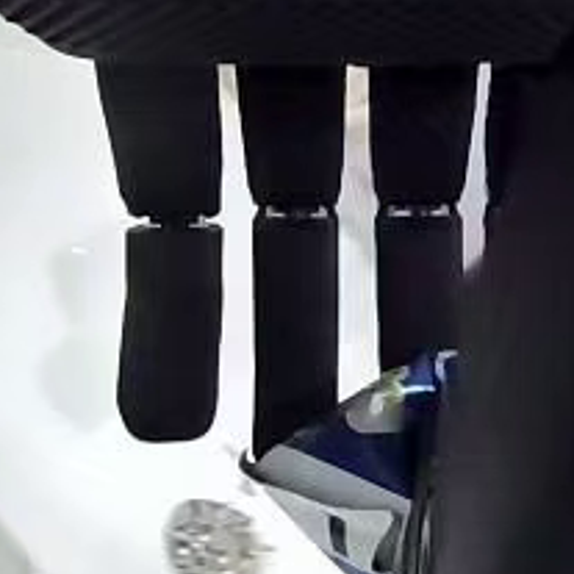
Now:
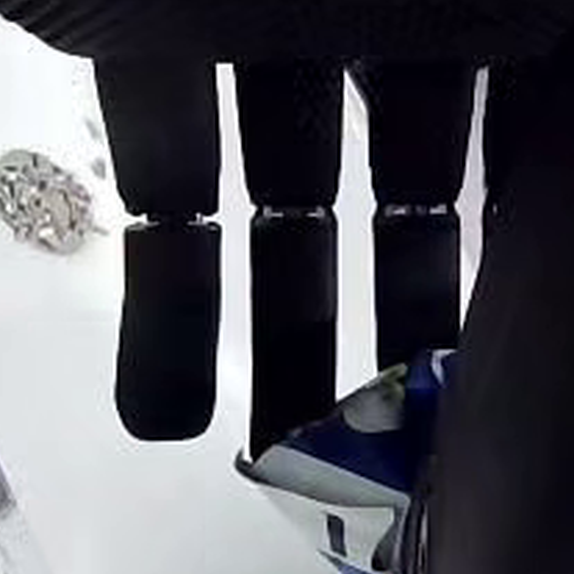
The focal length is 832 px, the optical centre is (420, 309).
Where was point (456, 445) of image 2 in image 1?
on the gripper
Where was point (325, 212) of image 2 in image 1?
on the gripper
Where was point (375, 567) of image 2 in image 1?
on the gripper
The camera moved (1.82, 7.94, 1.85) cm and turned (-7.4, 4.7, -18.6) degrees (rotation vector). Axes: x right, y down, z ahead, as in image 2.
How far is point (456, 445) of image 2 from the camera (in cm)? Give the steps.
Same point in image 1: it moves with the camera, so can't triangulate
Depth by eye ≈ 7.7 cm
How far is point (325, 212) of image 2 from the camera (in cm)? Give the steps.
Same point in image 1: it moves with the camera, so can't triangulate
Depth by eye ≈ 14.2 cm
